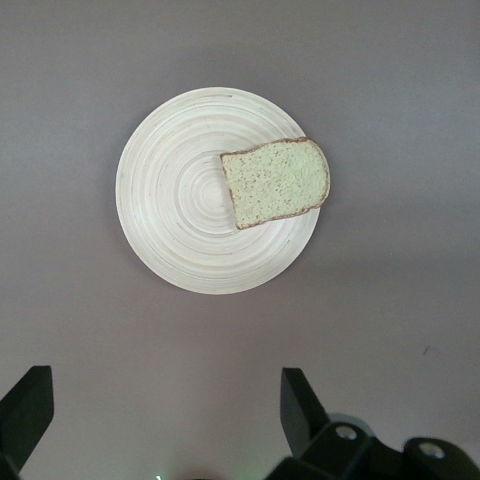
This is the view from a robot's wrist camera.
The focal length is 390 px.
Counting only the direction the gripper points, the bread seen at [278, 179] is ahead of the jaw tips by 16 in.
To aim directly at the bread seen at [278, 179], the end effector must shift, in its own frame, up.
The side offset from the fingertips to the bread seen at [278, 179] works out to 5 in to the right.
